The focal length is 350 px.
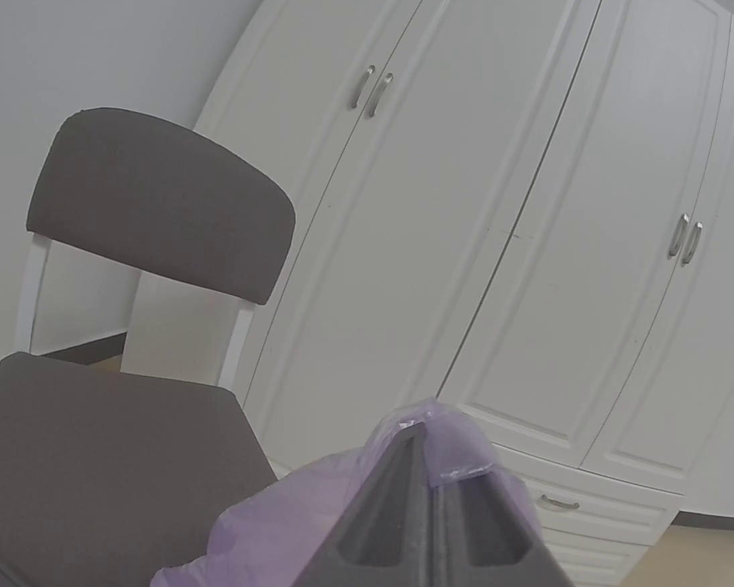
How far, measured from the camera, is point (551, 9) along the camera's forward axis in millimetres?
570

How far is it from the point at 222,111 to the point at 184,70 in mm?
292

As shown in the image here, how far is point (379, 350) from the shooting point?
75.1 centimetres

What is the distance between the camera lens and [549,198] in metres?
0.64

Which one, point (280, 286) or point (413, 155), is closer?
point (413, 155)

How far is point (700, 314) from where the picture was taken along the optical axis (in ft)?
1.94

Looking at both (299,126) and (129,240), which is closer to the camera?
(129,240)

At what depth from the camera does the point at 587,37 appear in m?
0.56

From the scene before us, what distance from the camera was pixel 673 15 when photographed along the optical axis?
1.610ft

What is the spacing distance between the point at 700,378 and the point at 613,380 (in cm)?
26.2

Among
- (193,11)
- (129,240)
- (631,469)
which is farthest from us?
(193,11)

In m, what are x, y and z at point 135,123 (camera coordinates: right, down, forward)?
(-0.322, -0.216, 0.399)

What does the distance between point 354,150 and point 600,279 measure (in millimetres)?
605

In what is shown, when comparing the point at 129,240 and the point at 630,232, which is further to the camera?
the point at 630,232

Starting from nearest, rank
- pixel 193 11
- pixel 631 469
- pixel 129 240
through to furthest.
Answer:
pixel 129 240 < pixel 631 469 < pixel 193 11

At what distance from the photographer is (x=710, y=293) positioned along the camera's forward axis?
579mm

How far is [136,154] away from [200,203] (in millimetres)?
113

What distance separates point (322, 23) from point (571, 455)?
119.2cm

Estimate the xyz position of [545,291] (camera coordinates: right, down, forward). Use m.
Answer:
(0.372, 0.002, 0.665)

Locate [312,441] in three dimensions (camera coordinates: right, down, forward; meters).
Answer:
(-0.137, 0.355, 0.814)

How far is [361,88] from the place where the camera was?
683 millimetres

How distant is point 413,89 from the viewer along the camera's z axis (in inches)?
26.17

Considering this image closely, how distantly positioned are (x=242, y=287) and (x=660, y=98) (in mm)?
977
